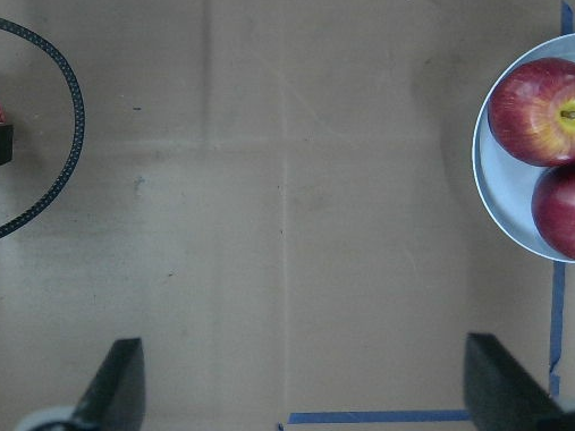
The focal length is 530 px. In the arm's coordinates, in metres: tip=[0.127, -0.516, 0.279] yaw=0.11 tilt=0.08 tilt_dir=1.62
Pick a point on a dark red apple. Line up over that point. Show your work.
Dark red apple: at (550, 108)
Going straight down, the gripper lands at: (278, 221)
Offset right in the image: about 0.187 m
Offset up in the image: about 0.085 m
Image right, in the arm's axes = (cos(yaw), sin(yaw)) = (cos(0.11), sin(0.11)) = (0.994, 0.110)
Image up, in the arm's axes = (-sin(yaw), cos(yaw)) = (-0.110, 0.994)
Move = offset right * image right + offset up * image up = 0.187 * (0.994, 0.110) + 0.085 * (-0.110, 0.994) = (0.177, 0.105) m
Goal = tip + move = (0.127, -0.516) + (0.177, 0.105) = (0.304, -0.411) m
Length of the move = sqrt(0.177^2 + 0.105^2) = 0.206 m
Lined up to begin with (within 0.02 m)? 0.206 >= 0.02, so no
